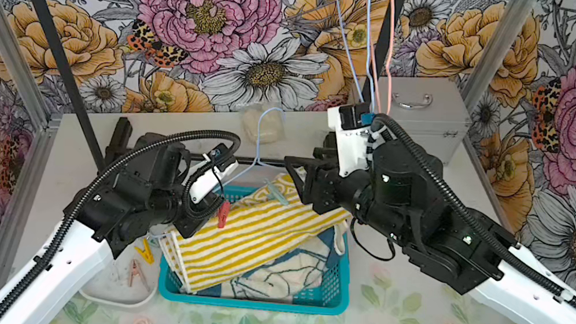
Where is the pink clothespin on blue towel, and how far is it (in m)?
(135, 268), 0.933 m
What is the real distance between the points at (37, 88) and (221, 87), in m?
0.50
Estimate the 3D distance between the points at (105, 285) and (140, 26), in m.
0.60
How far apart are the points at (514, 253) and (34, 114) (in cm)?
117.3
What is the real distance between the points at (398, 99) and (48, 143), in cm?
91.6
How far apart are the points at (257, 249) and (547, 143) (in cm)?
67.0
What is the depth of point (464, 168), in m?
1.14
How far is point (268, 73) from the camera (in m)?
1.17
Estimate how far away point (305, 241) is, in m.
0.85
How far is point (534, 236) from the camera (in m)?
0.98
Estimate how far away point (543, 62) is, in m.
0.95
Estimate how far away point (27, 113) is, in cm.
120.5
